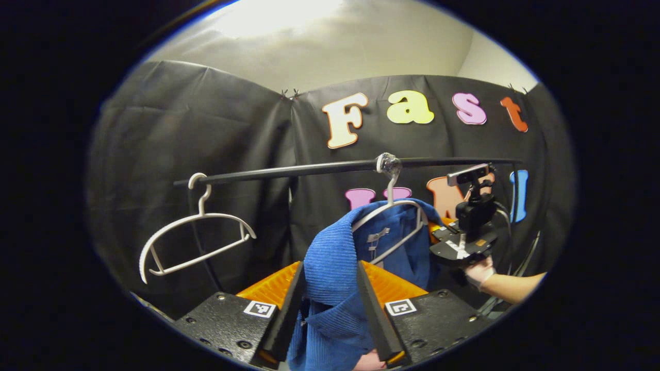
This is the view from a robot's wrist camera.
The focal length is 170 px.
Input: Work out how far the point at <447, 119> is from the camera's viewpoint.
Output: roughly 54cm
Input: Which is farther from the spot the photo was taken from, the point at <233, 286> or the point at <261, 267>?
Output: the point at <261, 267>
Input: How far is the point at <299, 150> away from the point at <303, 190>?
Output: roughly 25cm
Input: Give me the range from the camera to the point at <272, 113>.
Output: roughly 77cm
